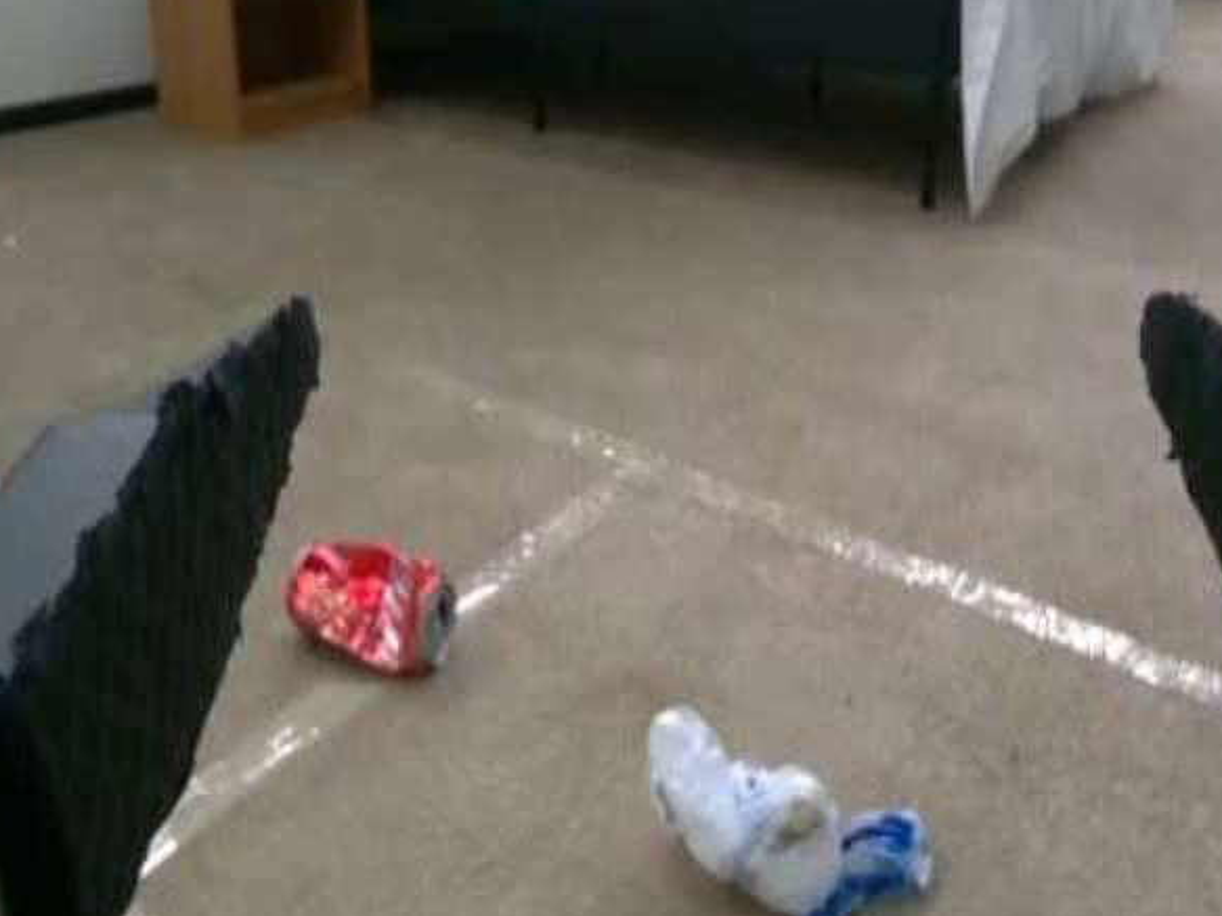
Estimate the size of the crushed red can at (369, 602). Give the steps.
Real size: about 14.2 cm
Edges: (289, 577), (451, 629)
Size in pixels = sqrt((451 - 289)^2 + (629 - 577)^2) = 170 px
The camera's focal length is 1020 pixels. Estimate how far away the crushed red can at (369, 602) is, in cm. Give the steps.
Depth = focal length * real size / size in pixels = 1020 * 14.2 / 170 = 85.2 cm
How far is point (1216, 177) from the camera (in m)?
2.114
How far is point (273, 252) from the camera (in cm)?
168.1
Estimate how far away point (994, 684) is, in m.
0.802
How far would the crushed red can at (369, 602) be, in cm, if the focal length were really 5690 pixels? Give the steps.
Depth = focal length * real size / size in pixels = 5690 * 14.2 / 170 = 475.3 cm
